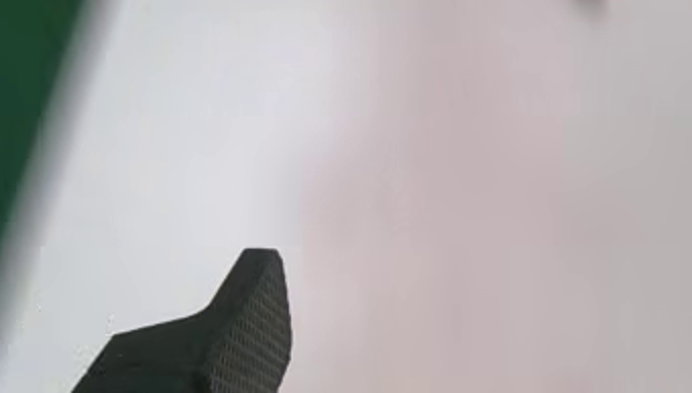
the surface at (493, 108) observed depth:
16 inches.
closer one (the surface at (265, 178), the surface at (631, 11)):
The surface at (265, 178).
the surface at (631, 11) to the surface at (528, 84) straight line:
3 inches.
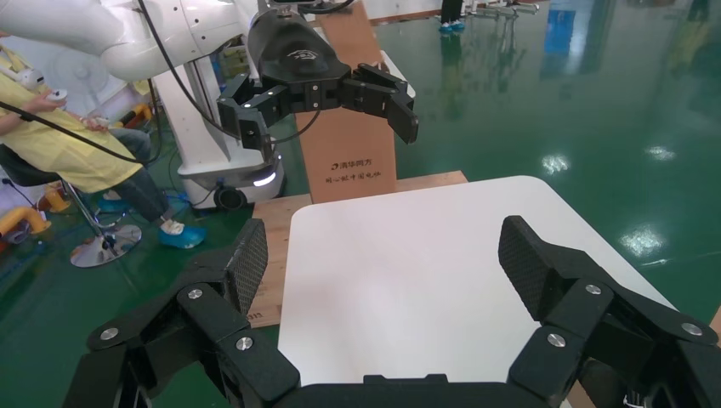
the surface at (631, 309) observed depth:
4 inches.
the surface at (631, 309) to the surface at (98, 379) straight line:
5 inches.
